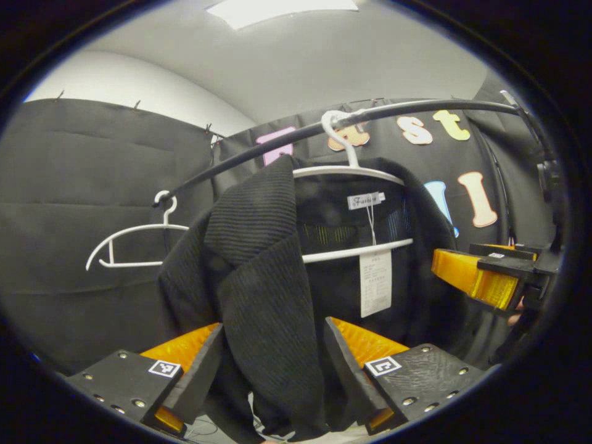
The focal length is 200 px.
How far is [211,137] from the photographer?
124.8cm

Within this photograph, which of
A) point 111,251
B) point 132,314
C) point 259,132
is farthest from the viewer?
point 259,132

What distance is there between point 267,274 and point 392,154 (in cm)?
92.9

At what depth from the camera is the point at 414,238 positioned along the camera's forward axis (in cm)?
21.3

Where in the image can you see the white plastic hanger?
(349, 169)

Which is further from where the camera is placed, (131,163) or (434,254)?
(131,163)

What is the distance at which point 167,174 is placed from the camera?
2.896 ft

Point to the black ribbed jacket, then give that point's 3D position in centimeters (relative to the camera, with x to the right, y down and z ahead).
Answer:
(263, 296), at (-2.0, 5.5, 11.8)

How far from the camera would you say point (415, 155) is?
75.8 cm

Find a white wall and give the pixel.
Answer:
[124,80]

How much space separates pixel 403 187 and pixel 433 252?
3.90 inches

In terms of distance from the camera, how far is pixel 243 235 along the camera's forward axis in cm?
13.2

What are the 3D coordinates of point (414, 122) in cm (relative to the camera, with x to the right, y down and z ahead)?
(65.3, -59.1, 77.8)

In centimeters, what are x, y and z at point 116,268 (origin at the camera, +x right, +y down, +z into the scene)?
(-75.4, 22.8, 55.8)

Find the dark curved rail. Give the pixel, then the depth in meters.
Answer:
(260,148), 0.279 meters

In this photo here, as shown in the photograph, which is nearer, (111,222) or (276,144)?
(276,144)

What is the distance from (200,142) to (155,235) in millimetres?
805

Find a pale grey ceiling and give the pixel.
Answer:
(321, 55)

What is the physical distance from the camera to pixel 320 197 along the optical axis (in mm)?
215

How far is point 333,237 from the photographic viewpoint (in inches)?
8.48

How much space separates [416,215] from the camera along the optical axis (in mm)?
210

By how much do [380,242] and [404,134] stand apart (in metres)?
0.902
